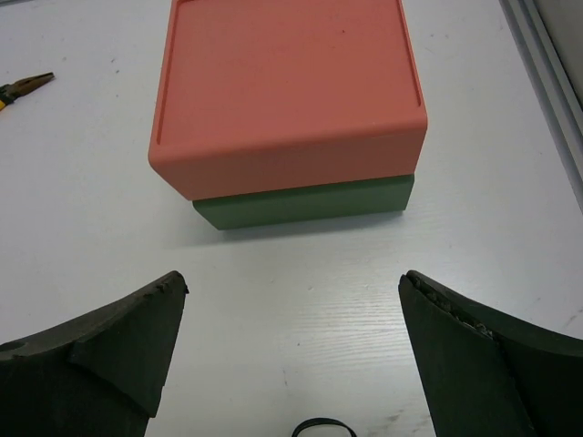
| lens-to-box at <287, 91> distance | 26.2cm |
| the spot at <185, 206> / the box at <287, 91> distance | 20.3cm |
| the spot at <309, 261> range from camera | 35.8cm |
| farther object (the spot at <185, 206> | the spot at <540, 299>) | the spot at <185, 206> |
